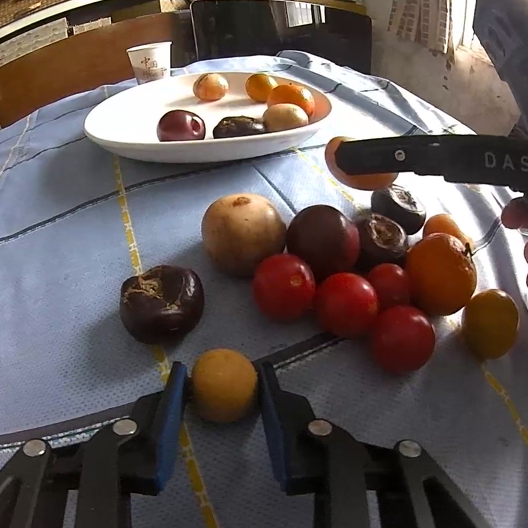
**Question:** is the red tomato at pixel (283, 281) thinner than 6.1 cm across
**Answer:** Yes

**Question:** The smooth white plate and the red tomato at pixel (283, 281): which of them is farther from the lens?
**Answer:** smooth white plate

